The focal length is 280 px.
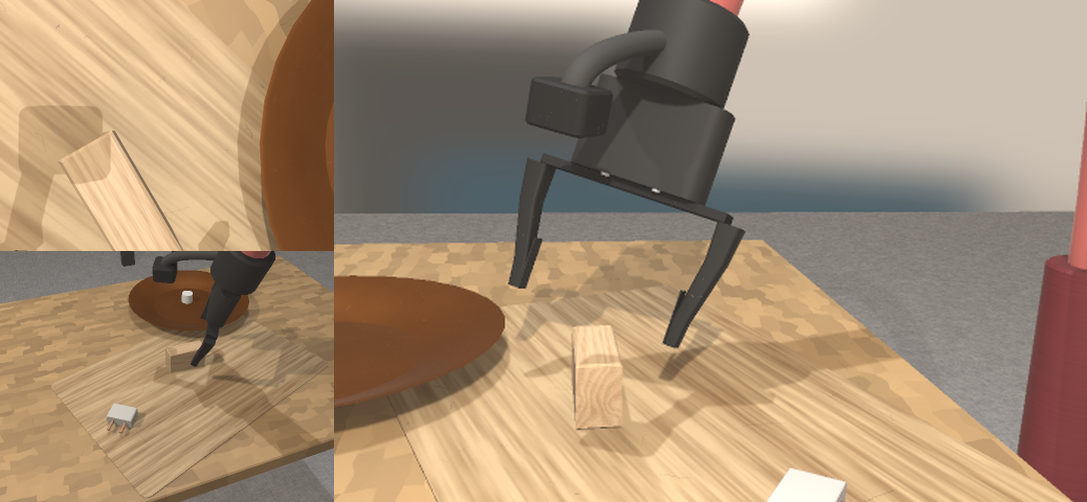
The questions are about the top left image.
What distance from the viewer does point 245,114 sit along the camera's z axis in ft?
0.56

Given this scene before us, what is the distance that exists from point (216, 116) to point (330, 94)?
74mm

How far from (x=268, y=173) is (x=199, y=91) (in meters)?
0.06

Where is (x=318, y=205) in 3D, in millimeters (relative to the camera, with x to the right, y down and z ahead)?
(92, 49, 167)

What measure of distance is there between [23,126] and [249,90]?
0.13m

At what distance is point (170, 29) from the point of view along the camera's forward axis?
6.50 inches

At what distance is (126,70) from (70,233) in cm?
9.4

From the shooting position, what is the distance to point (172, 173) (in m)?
0.16

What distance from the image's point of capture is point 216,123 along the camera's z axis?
168 millimetres

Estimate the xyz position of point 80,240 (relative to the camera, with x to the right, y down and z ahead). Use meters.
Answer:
(-0.047, 0.062, 0.156)

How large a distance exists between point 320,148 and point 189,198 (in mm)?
88

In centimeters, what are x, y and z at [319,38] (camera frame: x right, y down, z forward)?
(8.9, -5.0, 16.1)

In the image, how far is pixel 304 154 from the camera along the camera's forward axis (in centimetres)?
16.5

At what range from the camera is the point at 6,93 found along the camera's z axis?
0.15 metres

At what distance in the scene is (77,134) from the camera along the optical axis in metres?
0.16

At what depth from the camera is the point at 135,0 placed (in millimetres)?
162

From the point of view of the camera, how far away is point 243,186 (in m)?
0.17
